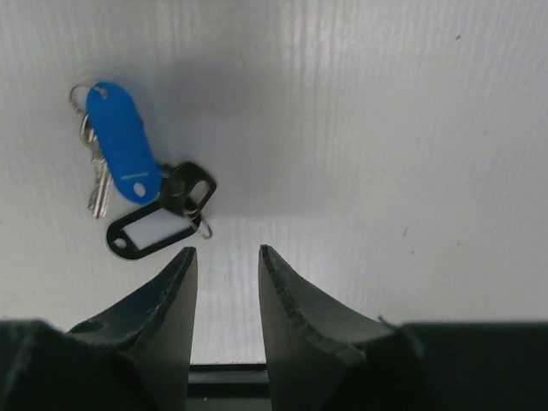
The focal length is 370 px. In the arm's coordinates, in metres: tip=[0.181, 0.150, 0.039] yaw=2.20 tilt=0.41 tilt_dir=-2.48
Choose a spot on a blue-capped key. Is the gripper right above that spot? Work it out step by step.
Blue-capped key: at (115, 117)
Spot straight below the gripper: (228, 223)
Offset right in the image ≈ -0.041 m
Offset up in the image ≈ 0.052 m
Image right, in the arm's axes = (cos(yaw), sin(yaw)) = (cos(2.20), sin(2.20)) = (-0.589, 0.808)
Image up, in the arm's axes = (-sin(yaw), cos(yaw)) = (-0.808, -0.589)
Move = offset right × image right + offset up × image up = -0.041 × (-0.589, 0.808) + 0.052 × (-0.808, -0.589) = (-0.018, -0.064) m
New position = tip + move = (0.181, 0.150) + (-0.018, -0.064) = (0.163, 0.086) m
Distance to move = √((-0.018)² + (-0.064)²) = 0.066 m
Lined up (within 0.02 m)? 0.066 ≥ 0.02, so no
